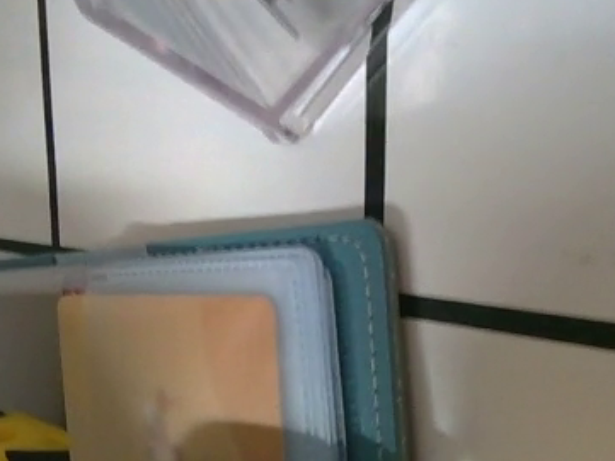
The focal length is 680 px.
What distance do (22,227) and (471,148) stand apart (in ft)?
0.442

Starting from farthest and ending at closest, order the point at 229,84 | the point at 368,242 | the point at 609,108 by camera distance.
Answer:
1. the point at 229,84
2. the point at 368,242
3. the point at 609,108

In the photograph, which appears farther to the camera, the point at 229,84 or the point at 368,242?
the point at 229,84

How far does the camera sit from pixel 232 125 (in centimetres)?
12.9

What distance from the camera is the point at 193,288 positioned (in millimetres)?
120

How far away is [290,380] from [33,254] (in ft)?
0.344

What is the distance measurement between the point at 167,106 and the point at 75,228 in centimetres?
4.6

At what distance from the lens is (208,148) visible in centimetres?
13.4

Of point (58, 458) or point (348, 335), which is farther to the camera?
point (58, 458)

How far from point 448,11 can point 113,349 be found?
0.284ft

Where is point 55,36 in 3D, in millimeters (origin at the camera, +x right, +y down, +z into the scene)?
(-60, -46, 168)

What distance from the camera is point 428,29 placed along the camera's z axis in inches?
3.97

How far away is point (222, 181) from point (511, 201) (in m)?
0.060

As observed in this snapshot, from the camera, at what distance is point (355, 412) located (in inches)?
4.07

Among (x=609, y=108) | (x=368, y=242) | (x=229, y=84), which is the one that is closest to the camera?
(x=609, y=108)

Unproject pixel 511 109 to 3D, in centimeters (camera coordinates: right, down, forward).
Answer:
(2.8, -1.6, 9.3)

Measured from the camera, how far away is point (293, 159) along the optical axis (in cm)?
12.0

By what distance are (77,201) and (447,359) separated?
105mm

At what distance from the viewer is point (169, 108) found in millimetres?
141

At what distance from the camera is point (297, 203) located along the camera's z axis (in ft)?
0.393

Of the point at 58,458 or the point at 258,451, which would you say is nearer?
the point at 258,451

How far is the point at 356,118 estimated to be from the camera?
0.110 m

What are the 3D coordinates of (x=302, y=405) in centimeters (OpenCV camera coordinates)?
(-0.1, 2.8, 10.6)
